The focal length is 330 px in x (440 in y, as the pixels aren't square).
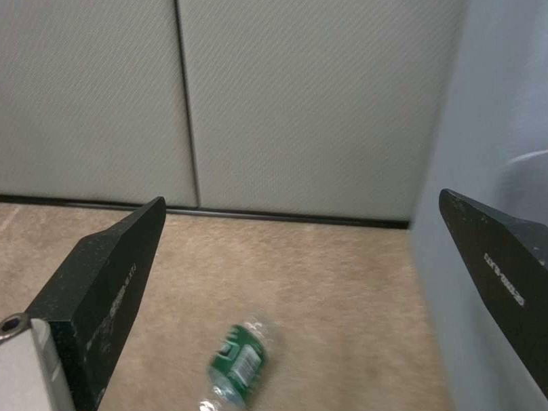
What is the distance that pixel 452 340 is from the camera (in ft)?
1.47

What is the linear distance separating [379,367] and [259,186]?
30.8 centimetres

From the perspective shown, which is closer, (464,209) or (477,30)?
(464,209)

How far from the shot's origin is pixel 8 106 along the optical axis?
22.37 inches

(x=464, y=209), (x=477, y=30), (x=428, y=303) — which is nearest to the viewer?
(x=464, y=209)

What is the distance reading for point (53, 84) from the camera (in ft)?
1.74

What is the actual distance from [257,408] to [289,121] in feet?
1.06

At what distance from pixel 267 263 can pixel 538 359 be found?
1.679ft

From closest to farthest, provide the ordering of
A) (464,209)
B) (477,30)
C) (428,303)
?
(464,209), (477,30), (428,303)

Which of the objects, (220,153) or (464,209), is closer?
(464,209)

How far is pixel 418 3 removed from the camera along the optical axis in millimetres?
408

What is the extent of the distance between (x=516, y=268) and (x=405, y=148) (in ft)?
1.61

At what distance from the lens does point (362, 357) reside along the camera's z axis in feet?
1.59

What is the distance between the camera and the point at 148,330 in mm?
503

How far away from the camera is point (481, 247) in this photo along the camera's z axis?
0.322 ft

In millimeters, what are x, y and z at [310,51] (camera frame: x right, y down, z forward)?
(52, -162, 456)

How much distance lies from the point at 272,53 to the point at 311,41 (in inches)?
2.24

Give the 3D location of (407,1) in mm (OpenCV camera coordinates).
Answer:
(169, -194, 407)

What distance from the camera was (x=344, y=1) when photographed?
0.41 m

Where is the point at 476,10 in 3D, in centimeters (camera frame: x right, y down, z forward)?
(24.0, -17.3, 38.1)

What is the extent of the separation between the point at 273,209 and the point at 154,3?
34.0 cm

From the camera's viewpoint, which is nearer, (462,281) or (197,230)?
(462,281)

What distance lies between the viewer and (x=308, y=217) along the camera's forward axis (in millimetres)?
652
